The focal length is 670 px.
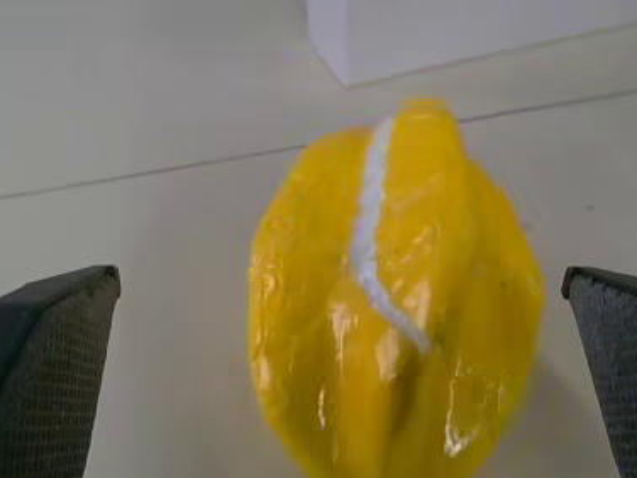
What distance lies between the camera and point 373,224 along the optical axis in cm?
13.4

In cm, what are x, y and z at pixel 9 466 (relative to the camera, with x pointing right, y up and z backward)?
(-3.0, -2.2, -6.4)

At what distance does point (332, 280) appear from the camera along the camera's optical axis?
13.3 centimetres

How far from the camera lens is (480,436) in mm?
131

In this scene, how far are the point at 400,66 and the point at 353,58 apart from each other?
22 mm

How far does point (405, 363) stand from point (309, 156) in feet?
0.186

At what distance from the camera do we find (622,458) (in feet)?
0.295

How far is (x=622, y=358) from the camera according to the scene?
9.0cm

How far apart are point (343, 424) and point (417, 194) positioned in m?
0.047

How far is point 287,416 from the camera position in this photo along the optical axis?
0.432ft

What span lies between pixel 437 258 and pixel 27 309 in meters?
0.076

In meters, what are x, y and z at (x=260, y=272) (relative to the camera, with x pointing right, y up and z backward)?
(-0.012, -0.007, -0.142)

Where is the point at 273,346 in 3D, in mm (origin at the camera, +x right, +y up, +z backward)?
(-9, -22, -134)

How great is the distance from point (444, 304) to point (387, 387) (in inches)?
0.73

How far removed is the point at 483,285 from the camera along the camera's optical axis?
0.433 ft

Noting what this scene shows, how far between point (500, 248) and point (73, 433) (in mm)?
92

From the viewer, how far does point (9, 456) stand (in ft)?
0.210

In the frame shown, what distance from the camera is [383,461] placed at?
0.413ft
